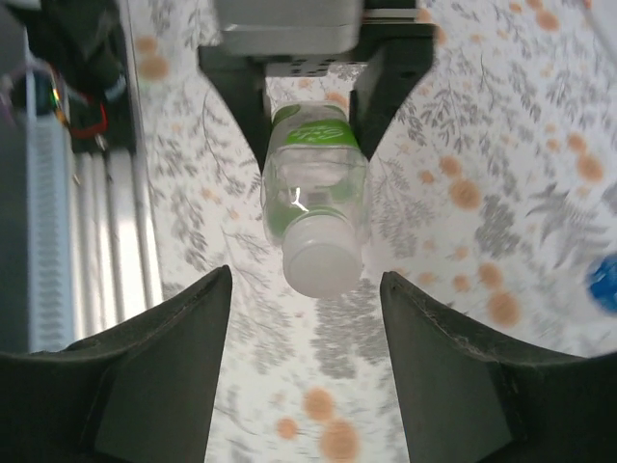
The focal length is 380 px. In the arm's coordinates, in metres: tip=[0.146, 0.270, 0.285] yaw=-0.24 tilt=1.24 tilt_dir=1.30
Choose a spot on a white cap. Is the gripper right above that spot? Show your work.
White cap: pixel (321, 268)
Spot straight below the gripper: (305, 281)
Gap right in the picture ≈ 0.007 m
Gap up in the picture ≈ 0.005 m
Picture right, in the arm's axes = (cos(yaw), sin(yaw)) = (cos(-0.24), sin(-0.24)) = (0.971, -0.238)
Picture up, in the arm's axes = (-sin(yaw), cos(yaw)) = (0.238, 0.971)
Move = gap right × picture right + gap up × picture up = 0.007 × (0.971, -0.238) + 0.005 × (0.238, 0.971) = (0.008, 0.003) m
Goal = tip + move = (0.146, 0.270) + (0.008, 0.003) = (0.154, 0.273) m
Length of the move = √(0.008² + 0.003²) = 0.009 m
Lined up (within 0.02 m)? 0.009 < 0.02, so yes
